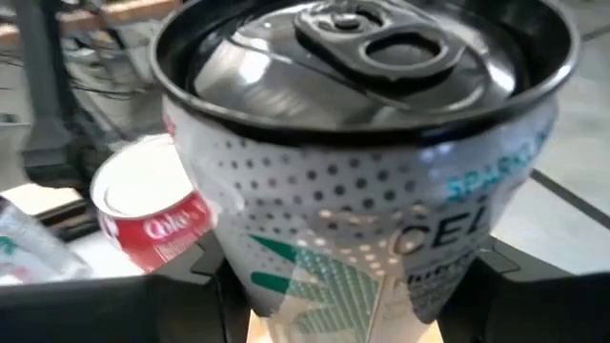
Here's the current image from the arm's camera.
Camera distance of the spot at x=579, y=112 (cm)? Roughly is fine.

around 185 cm

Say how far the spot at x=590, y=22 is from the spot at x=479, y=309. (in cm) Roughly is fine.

around 379 cm

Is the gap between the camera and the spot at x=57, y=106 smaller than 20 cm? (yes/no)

no

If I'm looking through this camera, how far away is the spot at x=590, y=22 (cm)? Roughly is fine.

around 266 cm

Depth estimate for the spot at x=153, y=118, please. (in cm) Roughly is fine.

around 180 cm

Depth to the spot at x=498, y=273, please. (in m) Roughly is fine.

around 0.06 m

